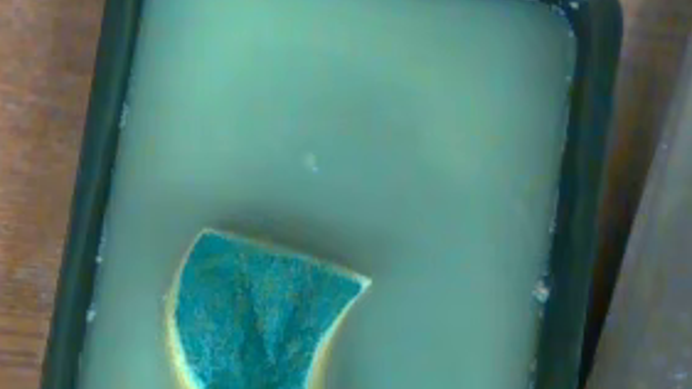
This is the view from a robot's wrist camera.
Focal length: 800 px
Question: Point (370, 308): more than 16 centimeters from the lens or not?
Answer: Yep.

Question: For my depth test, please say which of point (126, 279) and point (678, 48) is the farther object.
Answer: Point (678, 48).

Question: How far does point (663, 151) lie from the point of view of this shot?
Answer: Around 34.1 centimeters.

